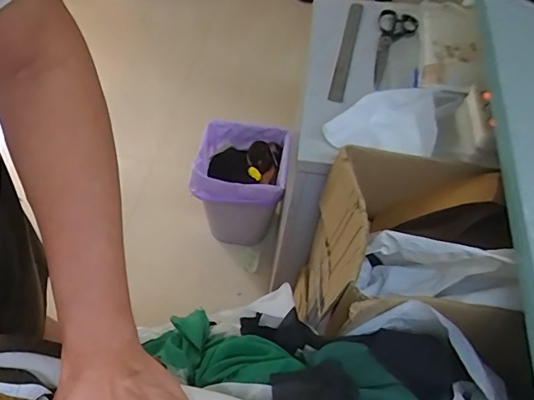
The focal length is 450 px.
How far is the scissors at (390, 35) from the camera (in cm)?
85.8
